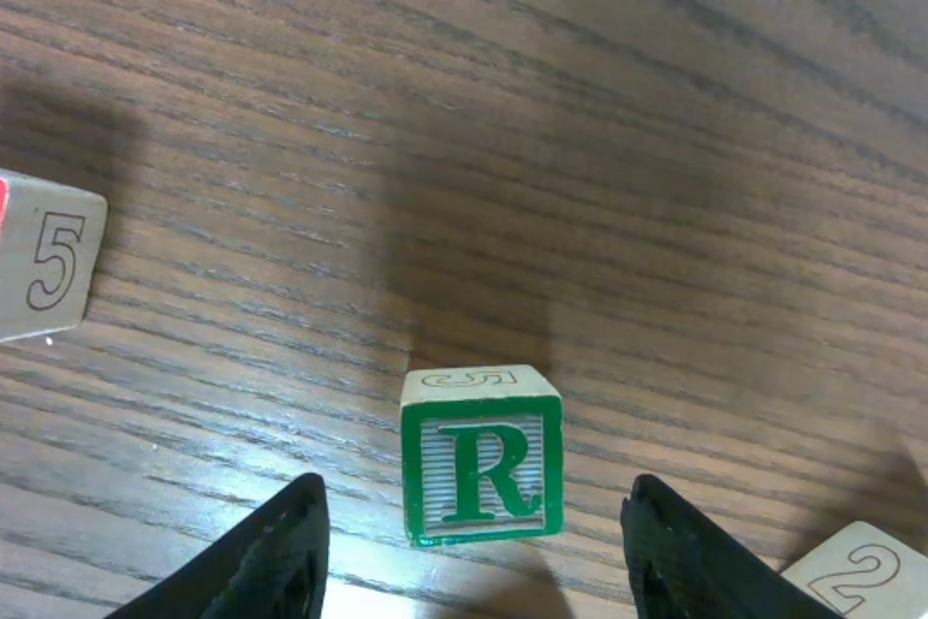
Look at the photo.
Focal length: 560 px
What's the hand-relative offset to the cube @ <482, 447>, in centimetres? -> 0.2 cm right, 0.5 cm up and 0.9 cm forward from the fingertips.
